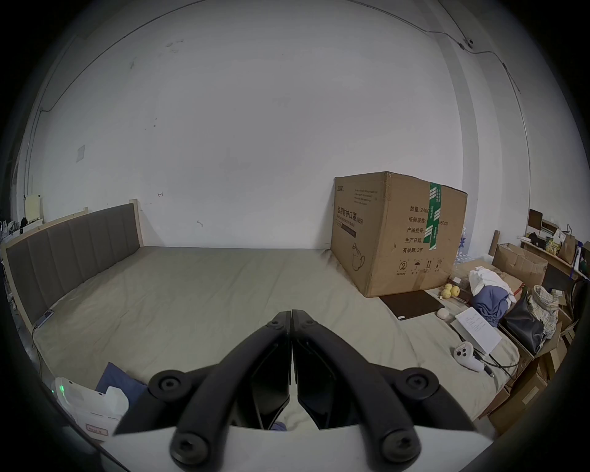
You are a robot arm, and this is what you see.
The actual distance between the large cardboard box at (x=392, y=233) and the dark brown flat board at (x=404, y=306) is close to 30.0 centimetres.
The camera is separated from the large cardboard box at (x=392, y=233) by 58.5 centimetres.
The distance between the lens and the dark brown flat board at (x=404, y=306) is 57.8 centimetres.
